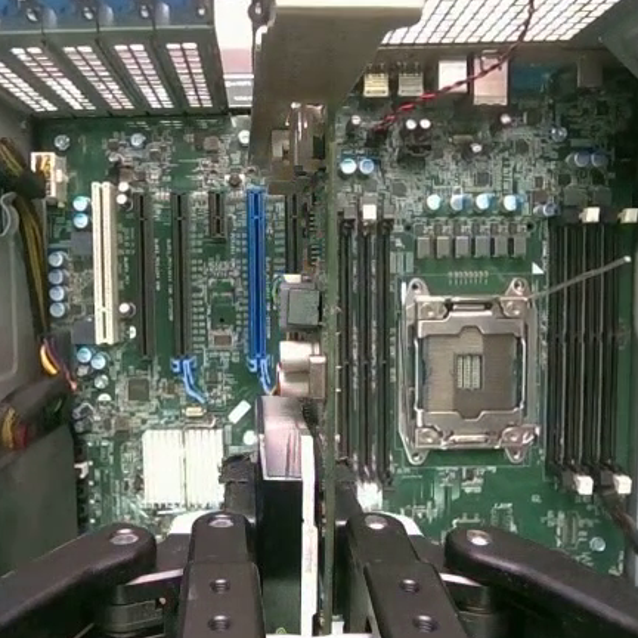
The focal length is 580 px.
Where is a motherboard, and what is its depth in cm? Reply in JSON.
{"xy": [482, 232], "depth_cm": 31.5}
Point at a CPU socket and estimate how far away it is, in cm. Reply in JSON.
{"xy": [468, 346], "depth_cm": 31.6}
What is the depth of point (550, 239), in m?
0.314
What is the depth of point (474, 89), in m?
0.285
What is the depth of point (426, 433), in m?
0.318
